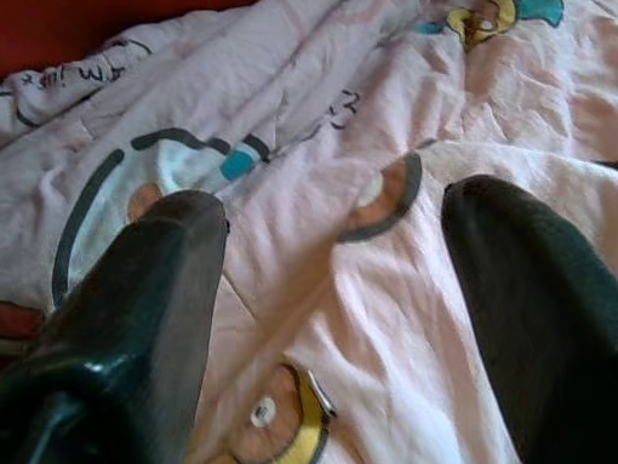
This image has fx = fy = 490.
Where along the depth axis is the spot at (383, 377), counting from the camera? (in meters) 0.223 m
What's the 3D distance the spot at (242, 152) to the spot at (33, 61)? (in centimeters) 17.1 cm
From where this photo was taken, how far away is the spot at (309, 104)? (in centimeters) 41.4 cm
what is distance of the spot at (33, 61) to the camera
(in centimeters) 38.4 cm
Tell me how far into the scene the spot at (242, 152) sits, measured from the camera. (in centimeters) 38.4 cm
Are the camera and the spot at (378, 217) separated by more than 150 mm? yes
